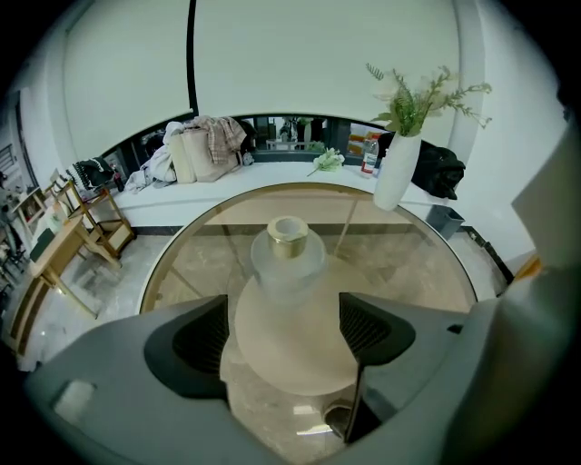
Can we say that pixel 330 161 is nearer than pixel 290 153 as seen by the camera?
Yes

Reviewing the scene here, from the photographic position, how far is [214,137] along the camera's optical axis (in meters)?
0.507

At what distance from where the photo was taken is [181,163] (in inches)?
20.94

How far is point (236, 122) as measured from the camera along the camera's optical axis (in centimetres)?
60.6

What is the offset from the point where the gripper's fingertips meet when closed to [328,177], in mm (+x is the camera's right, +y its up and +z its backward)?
(191, 330, -567)

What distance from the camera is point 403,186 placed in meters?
0.266

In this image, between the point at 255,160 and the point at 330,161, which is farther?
the point at 255,160

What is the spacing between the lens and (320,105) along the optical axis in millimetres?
571

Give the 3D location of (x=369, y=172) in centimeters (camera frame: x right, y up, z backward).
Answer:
(42.0, 31.0, -64.0)

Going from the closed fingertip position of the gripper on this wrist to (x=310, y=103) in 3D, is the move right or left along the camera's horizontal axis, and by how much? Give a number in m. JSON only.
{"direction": "right", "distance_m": 0.097}

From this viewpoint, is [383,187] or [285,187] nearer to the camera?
[383,187]

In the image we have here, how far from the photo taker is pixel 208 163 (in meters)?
0.545

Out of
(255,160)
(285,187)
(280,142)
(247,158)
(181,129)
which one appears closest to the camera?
(285,187)

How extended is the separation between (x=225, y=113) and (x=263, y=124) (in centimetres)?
28.4

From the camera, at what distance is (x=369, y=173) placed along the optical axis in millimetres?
641

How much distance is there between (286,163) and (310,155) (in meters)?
0.172

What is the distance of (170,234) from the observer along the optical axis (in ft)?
2.922

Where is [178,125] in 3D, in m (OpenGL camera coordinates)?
(-0.627, 0.589, -0.528)

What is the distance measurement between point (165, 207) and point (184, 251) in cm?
79.6

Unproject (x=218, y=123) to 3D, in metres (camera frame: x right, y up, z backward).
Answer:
(-0.348, 0.518, -0.523)

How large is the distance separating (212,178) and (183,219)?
421 millimetres

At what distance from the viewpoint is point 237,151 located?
26.79 inches

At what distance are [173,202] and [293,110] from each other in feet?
2.889

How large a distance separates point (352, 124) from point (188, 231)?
3.394 ft

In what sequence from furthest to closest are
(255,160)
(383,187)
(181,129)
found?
1. (255,160)
2. (181,129)
3. (383,187)

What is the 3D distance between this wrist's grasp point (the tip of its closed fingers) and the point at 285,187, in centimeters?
32.8
